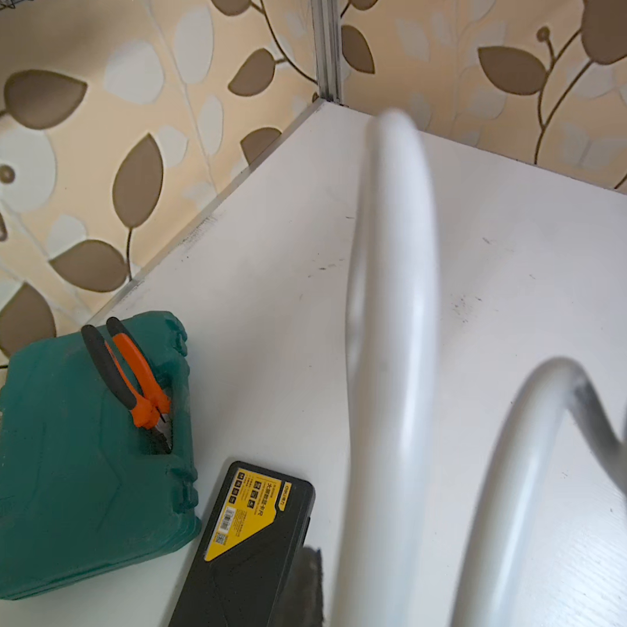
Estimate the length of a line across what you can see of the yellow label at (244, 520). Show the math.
Physical size ≈ 4.4 cm
Edge pixels: (220, 511), (263, 528)
Apparent size = √((263 - 220)² + (528 - 511)²) = 46 px
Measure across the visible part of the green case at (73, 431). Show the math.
Physical size ≈ 23.8 cm
Edge pixels: (66, 336), (84, 577)
Apparent size = √((84 - 66)² + (577 - 336)²) = 242 px
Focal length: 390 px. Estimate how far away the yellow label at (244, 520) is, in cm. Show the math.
Depth = focal length × physical size / apparent size = 390 × 4.4 / 46 = 37.3 cm
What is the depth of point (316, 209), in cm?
59.1
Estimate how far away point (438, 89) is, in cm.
67.4
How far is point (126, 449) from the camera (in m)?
0.371
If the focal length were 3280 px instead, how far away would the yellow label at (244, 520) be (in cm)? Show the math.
Depth = focal length × physical size / apparent size = 3280 × 4.4 / 46 = 313.7 cm
